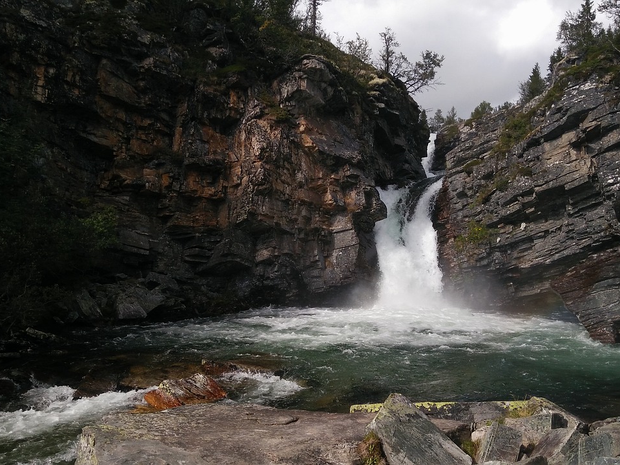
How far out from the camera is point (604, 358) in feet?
45.0

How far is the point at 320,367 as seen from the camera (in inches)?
515

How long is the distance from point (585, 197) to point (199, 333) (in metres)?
19.5

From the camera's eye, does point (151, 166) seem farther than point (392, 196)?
No

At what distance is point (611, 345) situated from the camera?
605 inches

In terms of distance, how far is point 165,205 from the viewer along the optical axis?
1033 inches

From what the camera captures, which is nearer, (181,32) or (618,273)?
(618,273)

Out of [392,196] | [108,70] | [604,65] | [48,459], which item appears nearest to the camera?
[48,459]

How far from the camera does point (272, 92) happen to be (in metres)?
29.0

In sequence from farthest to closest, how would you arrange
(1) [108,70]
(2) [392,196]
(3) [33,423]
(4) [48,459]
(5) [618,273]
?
1. (2) [392,196]
2. (1) [108,70]
3. (5) [618,273]
4. (3) [33,423]
5. (4) [48,459]

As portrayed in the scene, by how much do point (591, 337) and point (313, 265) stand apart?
16.0 m

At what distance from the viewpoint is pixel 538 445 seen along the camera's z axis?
19.3ft

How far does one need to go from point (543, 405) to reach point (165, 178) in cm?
2407

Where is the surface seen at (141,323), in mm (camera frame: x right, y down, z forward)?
(-8334, 4543, 20900)

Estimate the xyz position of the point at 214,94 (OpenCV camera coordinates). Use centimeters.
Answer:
(-632, -915, 2766)

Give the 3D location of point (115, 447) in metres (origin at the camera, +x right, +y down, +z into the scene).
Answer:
(-2.44, 2.71, 5.30)

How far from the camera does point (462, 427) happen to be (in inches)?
265

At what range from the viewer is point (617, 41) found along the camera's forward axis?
22071 millimetres

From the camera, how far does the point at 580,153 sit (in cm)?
2070

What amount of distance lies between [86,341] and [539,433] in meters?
15.9

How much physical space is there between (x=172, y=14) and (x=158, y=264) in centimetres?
1810

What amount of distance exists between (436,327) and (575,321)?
7.55 metres
